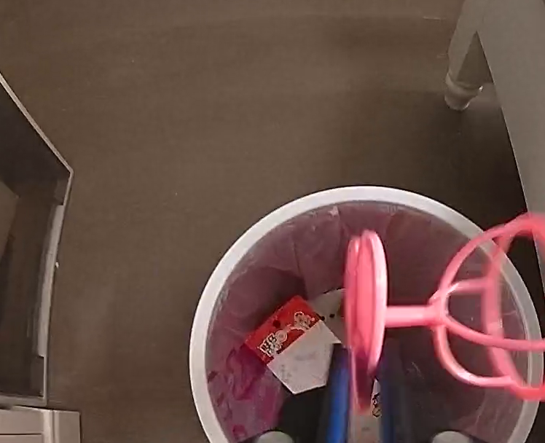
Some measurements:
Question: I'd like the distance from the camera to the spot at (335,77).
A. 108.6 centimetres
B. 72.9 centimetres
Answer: B

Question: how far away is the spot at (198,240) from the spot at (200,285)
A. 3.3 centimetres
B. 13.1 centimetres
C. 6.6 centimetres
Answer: C

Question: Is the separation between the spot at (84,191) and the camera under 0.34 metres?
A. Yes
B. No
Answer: B

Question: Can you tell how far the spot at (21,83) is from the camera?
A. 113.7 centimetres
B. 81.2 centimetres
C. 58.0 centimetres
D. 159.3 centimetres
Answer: B

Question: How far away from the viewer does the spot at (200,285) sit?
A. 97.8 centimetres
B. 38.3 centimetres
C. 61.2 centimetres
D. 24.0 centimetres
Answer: C

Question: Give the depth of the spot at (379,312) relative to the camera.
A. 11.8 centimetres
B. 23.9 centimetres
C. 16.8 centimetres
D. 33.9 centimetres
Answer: A

